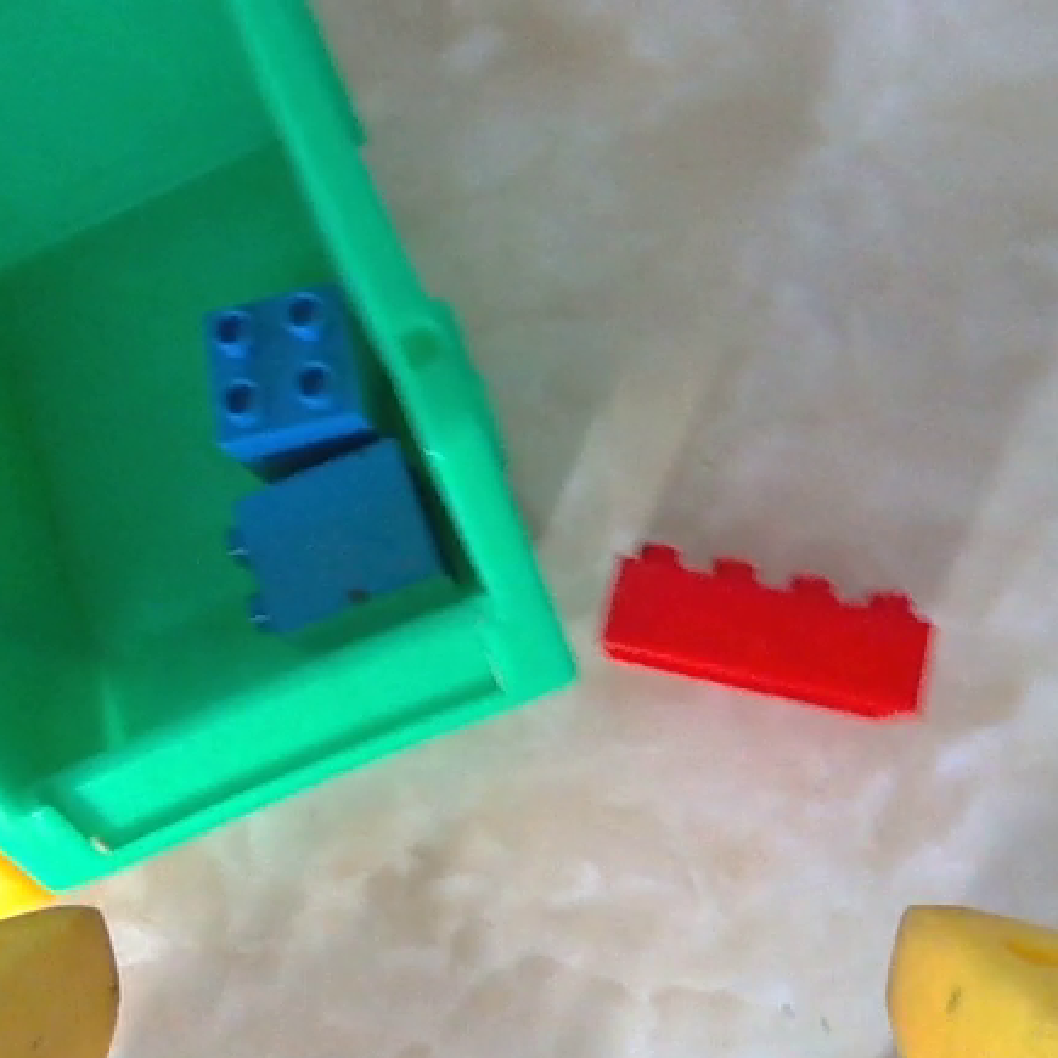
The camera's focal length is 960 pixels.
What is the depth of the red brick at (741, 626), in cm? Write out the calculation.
Physical size ≈ 6.4 cm
Edge pixels: (606, 599), (928, 665)
Size in pixels = √((928 − 606)² + (665 − 599)²) = 329 px
Distance = focal length × physical size / size in pixels = 960 × 6.4 / 329 = 18.7 cm
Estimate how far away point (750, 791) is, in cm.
21.6
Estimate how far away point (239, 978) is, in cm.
22.6
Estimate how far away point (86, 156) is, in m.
0.238
